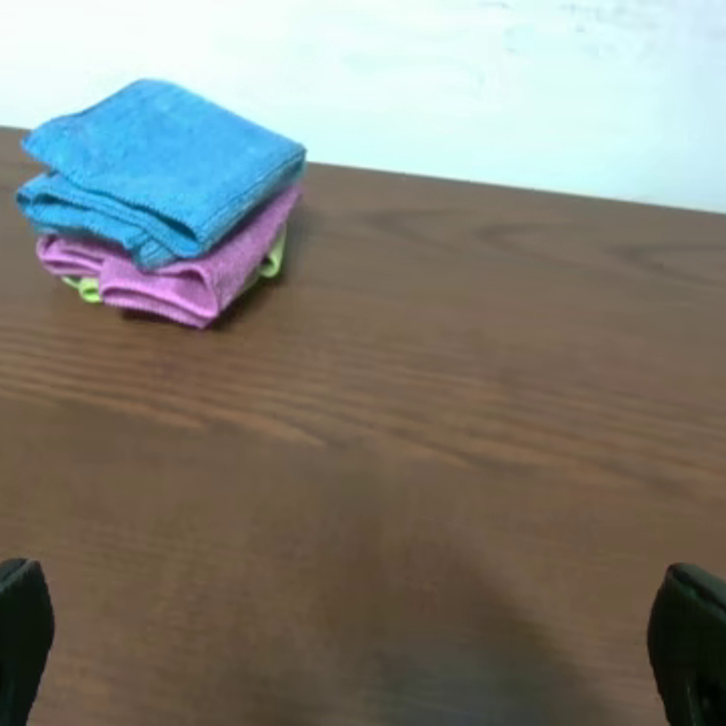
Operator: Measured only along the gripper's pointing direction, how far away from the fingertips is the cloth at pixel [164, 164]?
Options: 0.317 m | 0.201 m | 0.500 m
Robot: 0.317 m
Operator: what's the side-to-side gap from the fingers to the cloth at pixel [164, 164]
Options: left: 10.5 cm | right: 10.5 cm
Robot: left: 10.5 cm
